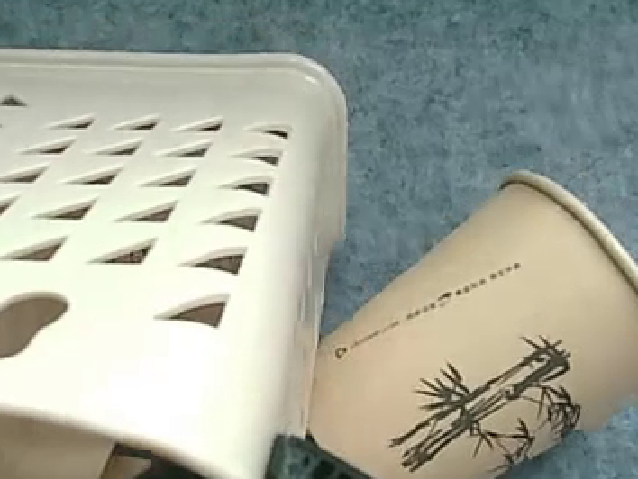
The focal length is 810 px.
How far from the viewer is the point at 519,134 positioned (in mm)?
288

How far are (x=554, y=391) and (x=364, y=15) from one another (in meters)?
0.159

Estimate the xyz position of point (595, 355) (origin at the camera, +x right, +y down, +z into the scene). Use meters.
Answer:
(0.073, 0.031, 0.213)

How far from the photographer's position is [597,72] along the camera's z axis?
0.295 m

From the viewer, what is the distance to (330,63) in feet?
0.981

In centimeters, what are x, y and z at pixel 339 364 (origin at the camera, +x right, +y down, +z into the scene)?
(0.6, 3.5, 22.4)

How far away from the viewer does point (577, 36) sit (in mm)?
299

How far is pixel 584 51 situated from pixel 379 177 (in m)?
0.088

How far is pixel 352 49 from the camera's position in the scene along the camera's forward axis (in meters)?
0.300

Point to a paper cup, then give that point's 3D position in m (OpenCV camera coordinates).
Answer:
(494, 348), at (0.047, 0.029, 0.214)

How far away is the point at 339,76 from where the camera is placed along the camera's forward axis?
29.7 cm

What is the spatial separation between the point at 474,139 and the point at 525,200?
0.201 feet

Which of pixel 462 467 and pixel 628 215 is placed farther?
pixel 628 215

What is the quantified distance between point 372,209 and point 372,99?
1.64 inches

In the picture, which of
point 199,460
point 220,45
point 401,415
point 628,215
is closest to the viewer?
point 199,460

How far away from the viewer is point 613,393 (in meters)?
0.219

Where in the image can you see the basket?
[45, 220]

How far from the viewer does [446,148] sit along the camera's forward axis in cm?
28.7

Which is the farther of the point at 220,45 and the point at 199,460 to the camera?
the point at 220,45
